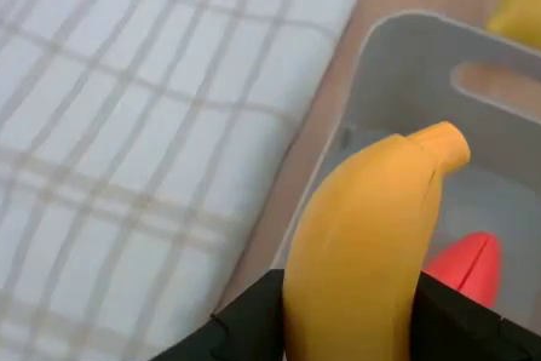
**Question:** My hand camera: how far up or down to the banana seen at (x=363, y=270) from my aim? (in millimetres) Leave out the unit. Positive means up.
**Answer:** +13

